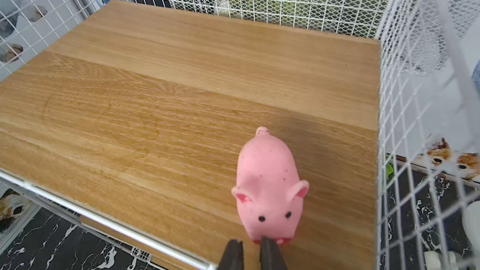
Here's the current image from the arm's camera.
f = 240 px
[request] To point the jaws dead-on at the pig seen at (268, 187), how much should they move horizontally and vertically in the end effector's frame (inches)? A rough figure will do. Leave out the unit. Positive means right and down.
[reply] [0, -1]
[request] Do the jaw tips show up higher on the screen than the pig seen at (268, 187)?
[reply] no
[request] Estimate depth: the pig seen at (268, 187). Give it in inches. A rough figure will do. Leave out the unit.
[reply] 4
